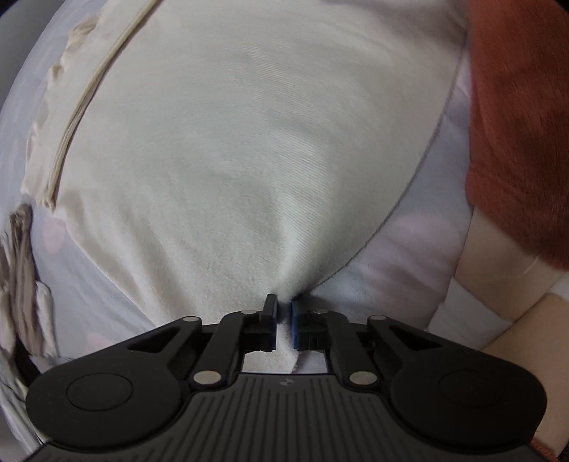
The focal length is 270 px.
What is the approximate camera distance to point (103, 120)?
0.181m

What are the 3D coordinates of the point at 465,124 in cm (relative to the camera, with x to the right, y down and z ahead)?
(9.9, -6.1, 11.0)

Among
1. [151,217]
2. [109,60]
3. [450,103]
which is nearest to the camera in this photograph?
[450,103]

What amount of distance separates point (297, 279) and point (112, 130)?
0.630ft

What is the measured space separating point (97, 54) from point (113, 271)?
11.01 inches

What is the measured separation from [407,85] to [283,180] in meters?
0.089

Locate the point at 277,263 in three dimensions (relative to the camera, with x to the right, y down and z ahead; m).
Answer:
(-0.004, 0.014, 0.137)

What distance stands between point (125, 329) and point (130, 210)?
9.1 cm

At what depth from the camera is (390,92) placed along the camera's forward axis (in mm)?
121

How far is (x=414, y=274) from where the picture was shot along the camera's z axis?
0.407 ft

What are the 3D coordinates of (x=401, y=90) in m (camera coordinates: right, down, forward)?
(0.064, -0.081, 0.119)

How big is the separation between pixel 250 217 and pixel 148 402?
4.31 inches

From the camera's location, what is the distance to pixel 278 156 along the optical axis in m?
0.138

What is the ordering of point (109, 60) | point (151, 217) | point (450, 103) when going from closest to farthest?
point (450, 103)
point (151, 217)
point (109, 60)

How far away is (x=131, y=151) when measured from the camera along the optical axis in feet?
0.540

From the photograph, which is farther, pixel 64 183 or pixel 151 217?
pixel 64 183

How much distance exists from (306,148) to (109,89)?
21.0 centimetres

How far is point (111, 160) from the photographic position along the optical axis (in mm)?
172

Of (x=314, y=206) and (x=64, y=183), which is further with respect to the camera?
(x=64, y=183)

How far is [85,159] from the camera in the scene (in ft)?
0.611

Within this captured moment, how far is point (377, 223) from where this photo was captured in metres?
0.130

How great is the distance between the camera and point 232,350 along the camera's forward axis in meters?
0.073
